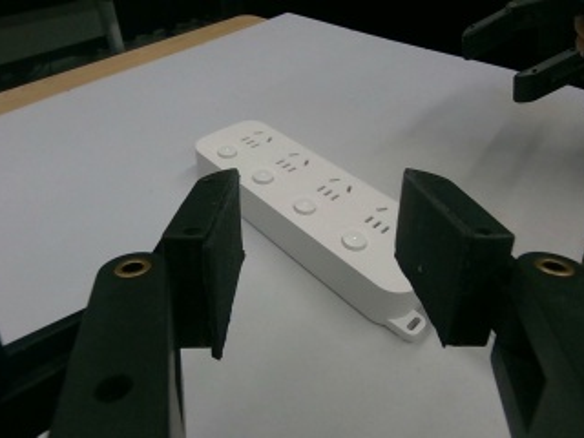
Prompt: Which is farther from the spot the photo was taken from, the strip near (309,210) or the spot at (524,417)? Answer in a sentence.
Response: Seen from the camera, of the strip near (309,210) and the spot at (524,417) the further one is the strip near (309,210).

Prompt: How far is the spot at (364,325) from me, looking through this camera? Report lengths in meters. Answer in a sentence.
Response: From the viewpoint of this photo, the spot at (364,325) is 0.233 meters away.

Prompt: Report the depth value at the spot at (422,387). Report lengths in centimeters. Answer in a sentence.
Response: Seen from the camera, the spot at (422,387) lies at a depth of 20.6 centimeters.

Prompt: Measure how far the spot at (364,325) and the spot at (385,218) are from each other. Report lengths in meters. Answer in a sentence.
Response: Between the spot at (364,325) and the spot at (385,218), the distance is 0.070 meters.

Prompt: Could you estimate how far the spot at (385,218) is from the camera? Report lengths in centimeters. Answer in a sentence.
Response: The spot at (385,218) appears at a camera distance of 25.6 centimeters.

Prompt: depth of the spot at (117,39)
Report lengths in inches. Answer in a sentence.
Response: The range from the camera to the spot at (117,39) is 67.4 inches.

